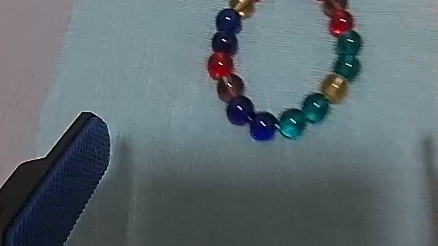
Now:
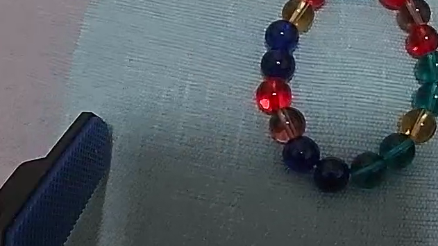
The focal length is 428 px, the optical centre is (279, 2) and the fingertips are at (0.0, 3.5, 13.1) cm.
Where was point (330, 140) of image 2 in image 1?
[263, 99]
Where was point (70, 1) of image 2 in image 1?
out of view
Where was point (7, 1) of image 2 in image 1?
[6, 0]
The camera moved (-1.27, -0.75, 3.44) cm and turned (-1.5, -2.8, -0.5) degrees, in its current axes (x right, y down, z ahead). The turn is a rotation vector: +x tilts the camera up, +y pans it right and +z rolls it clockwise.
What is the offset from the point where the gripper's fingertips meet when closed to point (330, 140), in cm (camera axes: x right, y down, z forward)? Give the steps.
Same point in image 1: (263, 99)
Lens distortion: small
Without the rotation = (263, 99) rotated by (1.5, 2.8, 0.5) degrees = (283, 87)
Shift in y = 87 - 140 = -53 px
Pixels from centre = 87 - 2 = 85 px
Depth = (focal length * move down - pixels from centre * move ahead) / shift = (428 * (-0.75) - 85 * 3.44) / (-53) = (-321 - 292.4) / (-53) = -613.4 / (-53) = 11.6 cm
Right of the camera: about 1.5 cm
Down from the camera: about 3.9 cm
From the fingertips = (right, down, depth) - fingertips = (1.5, 3.9, 11.6) - (0.0, 3.5, 13.1) = (1.5, 0.4, -1.5) cm
Would the fingertips close on that exact spot? yes
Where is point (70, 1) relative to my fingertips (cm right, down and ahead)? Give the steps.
Same point in image 1: out of view, so can't triangulate
Depth by eye: about 13.9 cm
Right of the camera: about -7.4 cm
Down from the camera: about 0.0 cm
From the fingertips = (right, down, depth) - fingertips = (-7.4, 0.0, 13.9) - (0.0, 3.5, 13.1) = (-7.4, -3.5, 0.8) cm
Would the fingertips close on that exact spot? no
